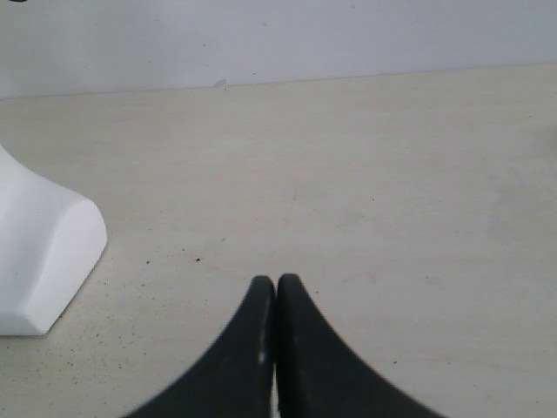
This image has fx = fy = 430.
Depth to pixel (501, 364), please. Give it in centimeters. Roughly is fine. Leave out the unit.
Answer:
27
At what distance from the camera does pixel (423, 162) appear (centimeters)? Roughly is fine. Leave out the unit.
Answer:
46
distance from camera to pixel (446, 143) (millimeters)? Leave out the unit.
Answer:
481
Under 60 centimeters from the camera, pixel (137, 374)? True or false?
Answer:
true
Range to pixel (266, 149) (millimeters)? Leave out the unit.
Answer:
525
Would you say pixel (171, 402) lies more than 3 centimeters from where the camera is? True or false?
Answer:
true
